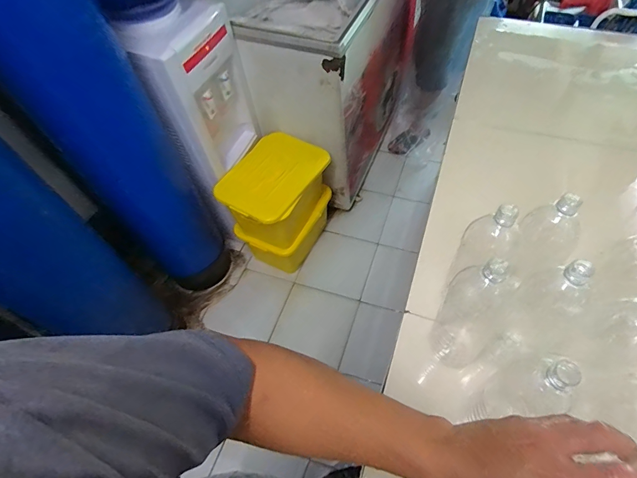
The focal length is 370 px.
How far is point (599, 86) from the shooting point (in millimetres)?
1049

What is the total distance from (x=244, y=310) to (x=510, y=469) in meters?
1.474

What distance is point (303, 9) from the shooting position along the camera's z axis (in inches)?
57.05

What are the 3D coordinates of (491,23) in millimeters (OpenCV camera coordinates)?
(641, -796, 1286)

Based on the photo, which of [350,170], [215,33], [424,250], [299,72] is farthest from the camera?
[350,170]

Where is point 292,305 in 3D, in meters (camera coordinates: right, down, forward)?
(-0.106, 0.298, 1.669)

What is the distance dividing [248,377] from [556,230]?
448 millimetres

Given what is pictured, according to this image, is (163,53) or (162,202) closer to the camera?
(163,53)

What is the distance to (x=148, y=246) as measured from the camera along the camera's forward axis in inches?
65.66

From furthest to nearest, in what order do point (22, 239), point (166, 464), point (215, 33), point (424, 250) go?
point (22, 239) > point (215, 33) > point (424, 250) > point (166, 464)

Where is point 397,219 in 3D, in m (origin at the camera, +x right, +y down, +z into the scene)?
(0.413, -0.101, 1.858)

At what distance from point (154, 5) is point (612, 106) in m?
1.692

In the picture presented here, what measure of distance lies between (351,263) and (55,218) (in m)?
1.167

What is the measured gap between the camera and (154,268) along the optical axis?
5.553ft

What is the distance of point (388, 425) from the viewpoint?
0.322 meters

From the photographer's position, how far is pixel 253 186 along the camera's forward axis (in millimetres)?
1373

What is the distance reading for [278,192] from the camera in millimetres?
1364

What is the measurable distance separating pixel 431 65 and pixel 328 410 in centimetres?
182.8

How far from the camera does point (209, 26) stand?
110.1 cm

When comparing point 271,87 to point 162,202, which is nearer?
point 271,87

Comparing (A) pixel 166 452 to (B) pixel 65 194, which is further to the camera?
(B) pixel 65 194

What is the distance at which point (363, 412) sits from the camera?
330 mm

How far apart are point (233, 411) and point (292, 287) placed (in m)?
1.390
